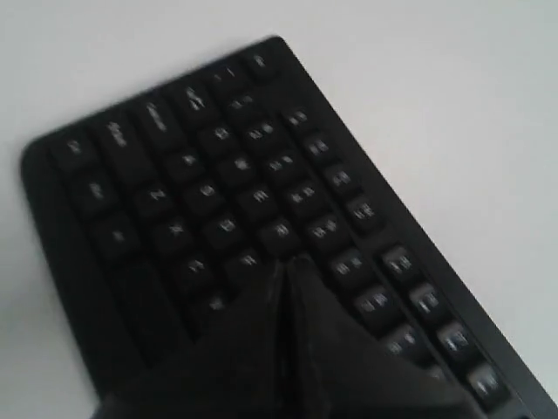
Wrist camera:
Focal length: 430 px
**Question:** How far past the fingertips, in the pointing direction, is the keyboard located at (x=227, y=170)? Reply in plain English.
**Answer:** I'd say 8.3 cm.

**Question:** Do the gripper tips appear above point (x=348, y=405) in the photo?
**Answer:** Yes.

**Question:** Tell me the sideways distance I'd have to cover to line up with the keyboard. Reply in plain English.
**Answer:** Close to 2.3 cm left.

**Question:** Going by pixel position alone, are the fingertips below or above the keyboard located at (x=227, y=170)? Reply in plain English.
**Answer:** In the photo, the fingertips are below the keyboard located at (x=227, y=170).

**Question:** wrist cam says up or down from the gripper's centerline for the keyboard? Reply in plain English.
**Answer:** Up from the camera's view.

